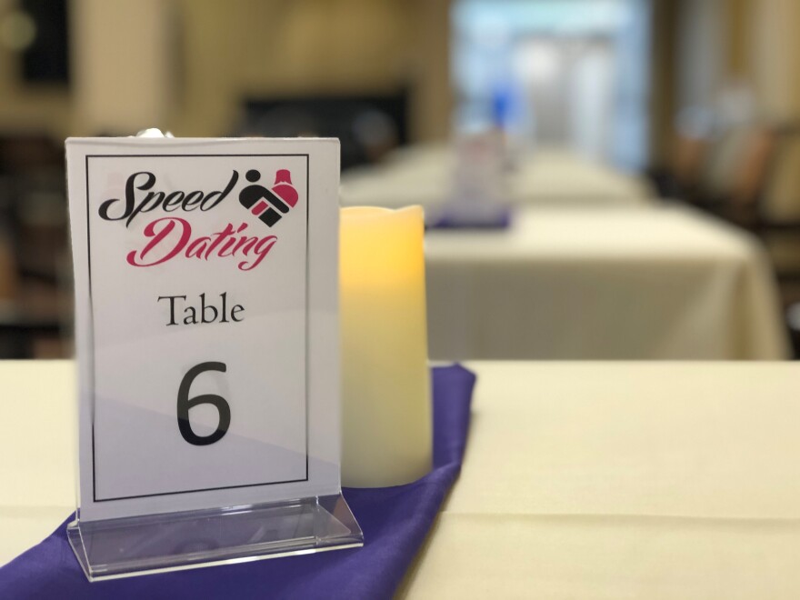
- 7 cm: is the table tent sign near (205, 352) wider than that? Return a boolean.
= true
- What is the longest measurement of the clear plastic base near (211, 535) (cm)? Just the number.
= 13.2
- Give an estimate of the overall length of the white pillar candle near (383, 348). [cm] Just the number.
= 14.4
